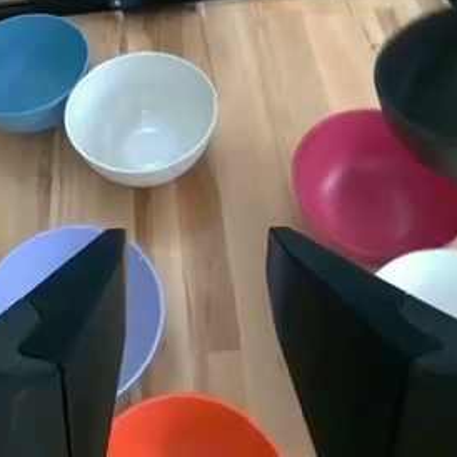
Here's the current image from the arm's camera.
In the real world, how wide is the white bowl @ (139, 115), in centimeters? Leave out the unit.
14.5
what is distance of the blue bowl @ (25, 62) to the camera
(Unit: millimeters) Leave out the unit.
642
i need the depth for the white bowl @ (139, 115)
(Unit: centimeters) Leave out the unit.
59.1
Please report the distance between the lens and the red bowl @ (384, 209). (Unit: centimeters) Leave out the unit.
51.3
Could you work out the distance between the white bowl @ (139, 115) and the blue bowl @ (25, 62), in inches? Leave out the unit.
6.3
